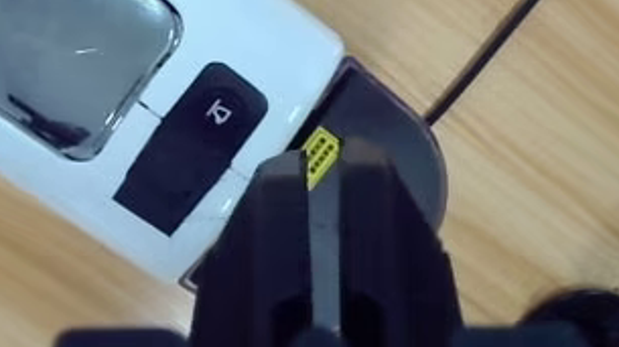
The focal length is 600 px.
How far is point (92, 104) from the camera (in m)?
0.158
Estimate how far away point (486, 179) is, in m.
0.404
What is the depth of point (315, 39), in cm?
18.2
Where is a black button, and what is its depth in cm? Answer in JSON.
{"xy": [205, 128], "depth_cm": 16.2}
